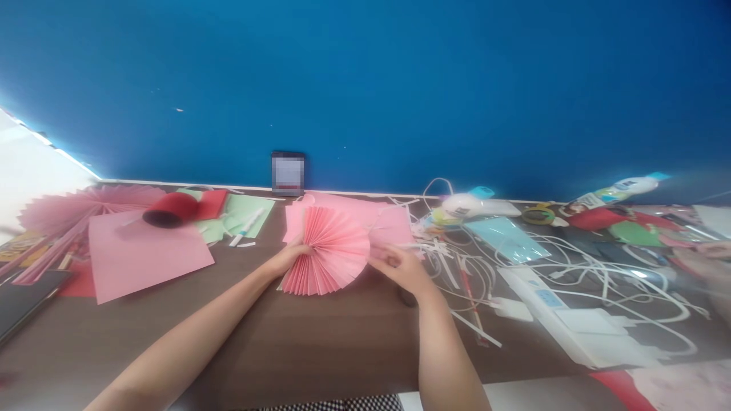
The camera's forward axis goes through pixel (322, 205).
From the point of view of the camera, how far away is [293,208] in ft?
1.588

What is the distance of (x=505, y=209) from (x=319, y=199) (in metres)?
0.571

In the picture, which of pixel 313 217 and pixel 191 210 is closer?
pixel 313 217

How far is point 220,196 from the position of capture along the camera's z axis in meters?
0.454

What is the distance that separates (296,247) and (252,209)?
8.01 inches

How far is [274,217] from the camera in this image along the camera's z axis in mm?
451

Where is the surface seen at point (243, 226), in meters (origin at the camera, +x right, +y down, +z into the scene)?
(-0.178, 0.063, 0.412)

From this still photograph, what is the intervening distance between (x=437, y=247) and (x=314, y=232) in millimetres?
313

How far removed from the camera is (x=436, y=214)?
38.4 centimetres

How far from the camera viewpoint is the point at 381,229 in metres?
0.463

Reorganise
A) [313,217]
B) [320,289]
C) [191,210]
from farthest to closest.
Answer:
[191,210] > [313,217] > [320,289]

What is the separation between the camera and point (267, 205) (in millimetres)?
468

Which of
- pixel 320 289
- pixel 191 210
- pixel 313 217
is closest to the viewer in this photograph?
pixel 320 289

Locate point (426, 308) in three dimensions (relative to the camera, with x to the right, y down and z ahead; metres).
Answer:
(0.152, 0.201, 0.265)

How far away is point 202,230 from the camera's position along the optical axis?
1.254 ft

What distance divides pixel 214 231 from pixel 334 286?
0.928ft

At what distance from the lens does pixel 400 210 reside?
1.711 feet

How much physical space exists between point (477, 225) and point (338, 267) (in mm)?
442

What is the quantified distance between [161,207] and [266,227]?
0.210 metres

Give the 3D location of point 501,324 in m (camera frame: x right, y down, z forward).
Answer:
(0.323, 0.285, 0.327)

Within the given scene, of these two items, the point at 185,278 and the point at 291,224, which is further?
the point at 291,224

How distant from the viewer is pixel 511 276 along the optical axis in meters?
0.386
